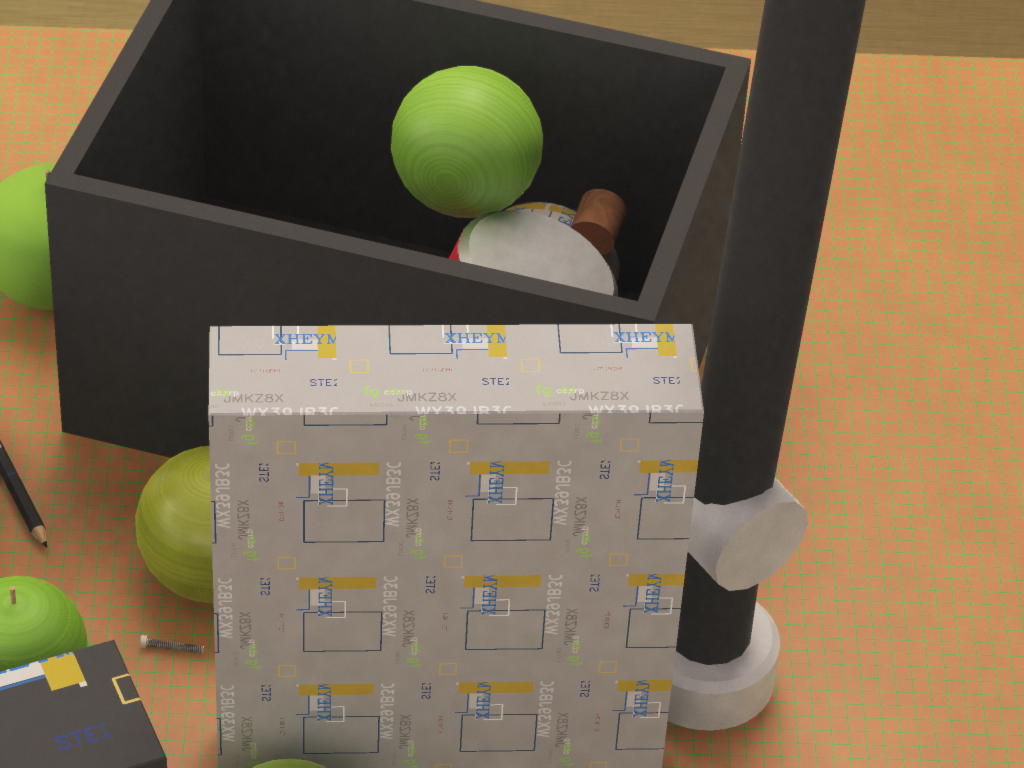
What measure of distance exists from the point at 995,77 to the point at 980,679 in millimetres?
459

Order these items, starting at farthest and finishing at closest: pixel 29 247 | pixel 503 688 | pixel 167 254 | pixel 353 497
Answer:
pixel 29 247, pixel 167 254, pixel 503 688, pixel 353 497

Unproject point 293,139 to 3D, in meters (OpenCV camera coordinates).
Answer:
(-0.117, -0.131, 1.834)

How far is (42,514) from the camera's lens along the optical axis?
5.625ft

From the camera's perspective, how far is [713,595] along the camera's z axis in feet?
5.195

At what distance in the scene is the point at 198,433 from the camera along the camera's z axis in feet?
5.667

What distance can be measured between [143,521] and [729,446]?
0.998 ft

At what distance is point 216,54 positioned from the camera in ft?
5.932

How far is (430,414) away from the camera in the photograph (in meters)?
1.406

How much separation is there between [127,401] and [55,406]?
0.196ft

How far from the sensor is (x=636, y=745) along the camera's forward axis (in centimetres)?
156.6

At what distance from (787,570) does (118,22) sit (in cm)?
146.0

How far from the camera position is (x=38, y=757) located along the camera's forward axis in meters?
1.522

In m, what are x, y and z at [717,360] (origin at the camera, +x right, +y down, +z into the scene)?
(0.089, -0.010, 1.492)

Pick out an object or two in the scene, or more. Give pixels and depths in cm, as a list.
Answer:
- bolt (169, 645): 165.3 cm
- cylinder (600, 218): 174.9 cm

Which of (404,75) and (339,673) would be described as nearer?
(339,673)

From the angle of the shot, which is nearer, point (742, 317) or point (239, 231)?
point (742, 317)

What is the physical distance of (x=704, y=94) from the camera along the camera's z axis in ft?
5.691
